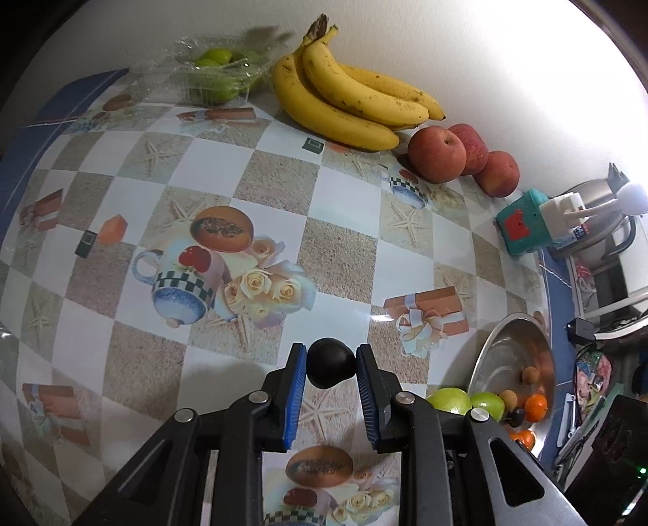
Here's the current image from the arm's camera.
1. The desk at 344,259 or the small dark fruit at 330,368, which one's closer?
The small dark fruit is nearer the lens.
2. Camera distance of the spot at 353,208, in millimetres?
Somewhere near 223 millimetres.
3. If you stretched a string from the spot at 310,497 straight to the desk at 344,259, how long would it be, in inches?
They're about 7.9 inches apart.
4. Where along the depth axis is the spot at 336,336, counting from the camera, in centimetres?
It's roughly 18.8 centimetres from the lens.
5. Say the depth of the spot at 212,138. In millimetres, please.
Depth: 199 millimetres.
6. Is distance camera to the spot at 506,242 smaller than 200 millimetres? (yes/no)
No.
